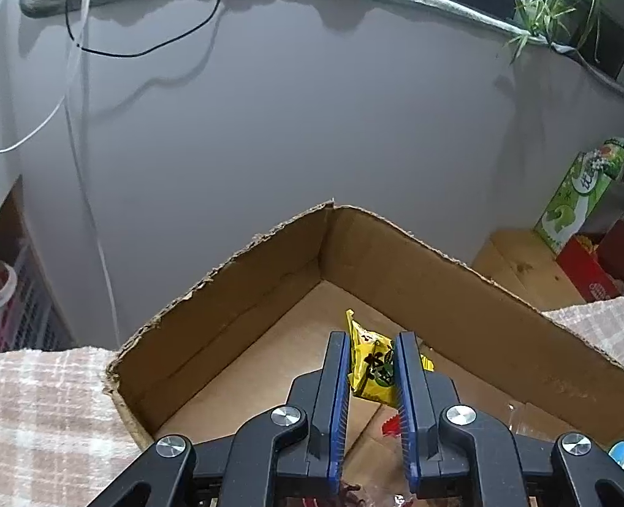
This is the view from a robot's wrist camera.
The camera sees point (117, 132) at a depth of 49 centimetres.
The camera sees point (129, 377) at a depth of 13 centimetres.
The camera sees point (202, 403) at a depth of 18 centimetres.
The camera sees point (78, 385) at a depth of 17 centimetres.
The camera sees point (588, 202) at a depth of 68 centimetres.
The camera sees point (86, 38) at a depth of 38 centimetres.
